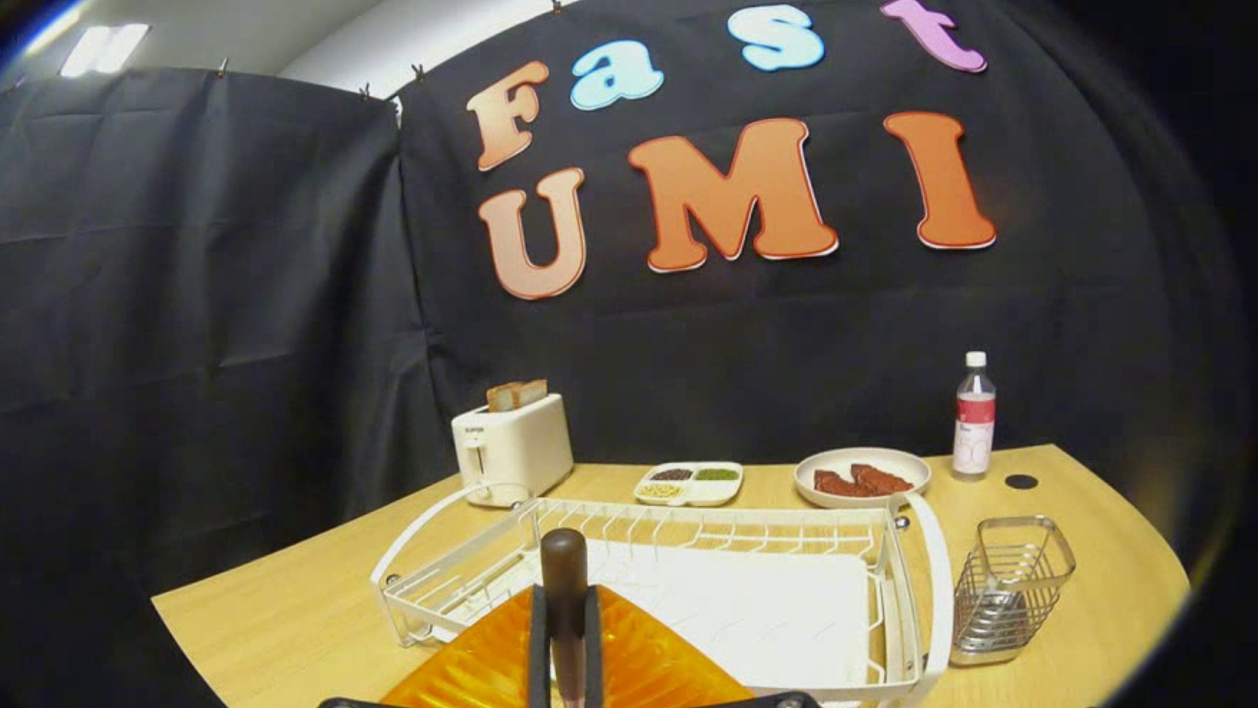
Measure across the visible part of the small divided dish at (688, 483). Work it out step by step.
Physical size ≈ 15.2 cm
Opposite edges: (636, 484), (741, 484)
Apparent size = 741 - 636 = 105 px
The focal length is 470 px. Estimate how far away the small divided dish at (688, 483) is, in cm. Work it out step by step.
Distance = focal length × physical size / apparent size = 470 × 15.2 / 105 = 68.0 cm
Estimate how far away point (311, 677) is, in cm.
28.7
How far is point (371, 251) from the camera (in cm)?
106.4
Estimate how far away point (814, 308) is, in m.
0.677
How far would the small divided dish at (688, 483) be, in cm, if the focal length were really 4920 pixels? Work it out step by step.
Distance = focal length × physical size / apparent size = 4920 × 15.2 / 105 = 712.2 cm
